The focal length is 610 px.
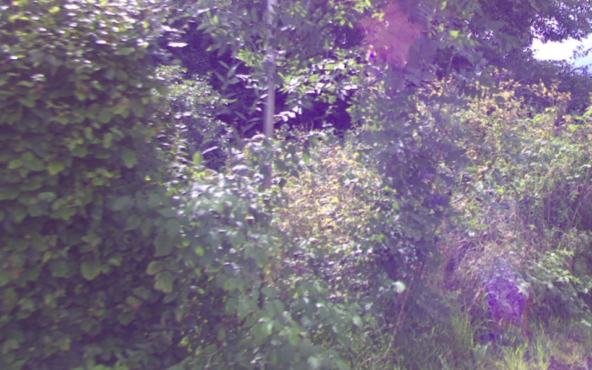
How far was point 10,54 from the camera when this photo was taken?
238 centimetres

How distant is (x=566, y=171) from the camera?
4.86 meters

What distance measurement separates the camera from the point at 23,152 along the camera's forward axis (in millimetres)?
2503

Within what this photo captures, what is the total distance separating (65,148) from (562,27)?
11.5 m

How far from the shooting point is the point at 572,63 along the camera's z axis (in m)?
9.12

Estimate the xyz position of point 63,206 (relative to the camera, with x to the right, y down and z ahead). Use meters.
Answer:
(-3.41, 0.27, 9.98)

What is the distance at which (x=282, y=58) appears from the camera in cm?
365

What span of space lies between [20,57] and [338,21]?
181 centimetres

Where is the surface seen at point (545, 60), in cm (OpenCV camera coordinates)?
(408, -194, 942)

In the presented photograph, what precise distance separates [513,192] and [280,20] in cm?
251

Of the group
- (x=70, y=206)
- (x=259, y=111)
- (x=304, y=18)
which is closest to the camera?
(x=259, y=111)

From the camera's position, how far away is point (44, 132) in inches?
99.7

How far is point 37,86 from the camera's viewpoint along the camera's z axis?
8.13ft

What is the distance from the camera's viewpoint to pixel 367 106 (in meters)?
3.38

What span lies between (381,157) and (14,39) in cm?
166

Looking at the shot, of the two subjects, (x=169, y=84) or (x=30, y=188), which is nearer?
(x=30, y=188)

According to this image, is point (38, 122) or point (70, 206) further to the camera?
point (70, 206)

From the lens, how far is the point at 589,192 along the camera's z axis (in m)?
5.06

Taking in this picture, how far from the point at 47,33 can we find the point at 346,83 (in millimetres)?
2189

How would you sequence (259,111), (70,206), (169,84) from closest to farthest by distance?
(169,84) → (259,111) → (70,206)

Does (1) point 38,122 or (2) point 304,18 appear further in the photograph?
(2) point 304,18

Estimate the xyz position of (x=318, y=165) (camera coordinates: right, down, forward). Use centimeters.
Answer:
(16, -12, 406)

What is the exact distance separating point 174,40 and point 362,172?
1393 mm
